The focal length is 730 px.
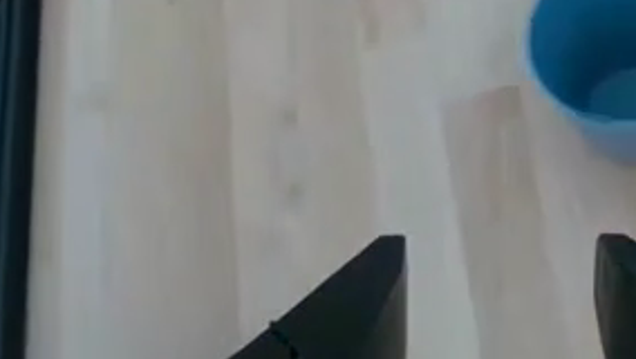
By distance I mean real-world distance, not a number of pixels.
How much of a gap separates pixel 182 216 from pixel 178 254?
0.025 meters

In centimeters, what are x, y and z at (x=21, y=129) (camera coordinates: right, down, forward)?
(-20.8, -3.7, 55.5)

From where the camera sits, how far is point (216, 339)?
45.4cm

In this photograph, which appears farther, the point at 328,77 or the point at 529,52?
the point at 328,77

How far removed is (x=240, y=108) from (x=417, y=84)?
122 mm

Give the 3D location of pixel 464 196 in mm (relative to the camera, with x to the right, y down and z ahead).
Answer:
(84, 9, 405)

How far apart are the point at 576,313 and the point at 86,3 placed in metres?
0.422

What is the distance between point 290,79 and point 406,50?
8.0cm

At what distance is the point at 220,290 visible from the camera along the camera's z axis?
461 mm

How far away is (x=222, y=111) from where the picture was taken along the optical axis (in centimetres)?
49.4

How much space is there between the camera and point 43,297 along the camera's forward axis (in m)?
0.519

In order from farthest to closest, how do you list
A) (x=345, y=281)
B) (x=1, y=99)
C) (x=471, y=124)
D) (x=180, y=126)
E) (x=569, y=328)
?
(x=1, y=99) → (x=180, y=126) → (x=471, y=124) → (x=569, y=328) → (x=345, y=281)

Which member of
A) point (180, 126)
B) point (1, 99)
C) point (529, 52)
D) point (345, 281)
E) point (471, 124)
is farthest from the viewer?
point (1, 99)

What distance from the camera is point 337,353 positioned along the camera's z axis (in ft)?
0.229

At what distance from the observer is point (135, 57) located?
0.538 metres

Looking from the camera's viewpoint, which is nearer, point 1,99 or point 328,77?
point 328,77

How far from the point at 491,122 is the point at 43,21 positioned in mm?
366

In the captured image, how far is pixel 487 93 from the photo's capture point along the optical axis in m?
0.413

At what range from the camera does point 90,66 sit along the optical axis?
55.4cm

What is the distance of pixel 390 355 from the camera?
88mm

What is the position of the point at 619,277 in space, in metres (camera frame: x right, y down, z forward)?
(0.039, 0.013, 0.089)

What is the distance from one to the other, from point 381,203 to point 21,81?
0.981 ft

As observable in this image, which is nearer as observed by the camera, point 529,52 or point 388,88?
point 529,52
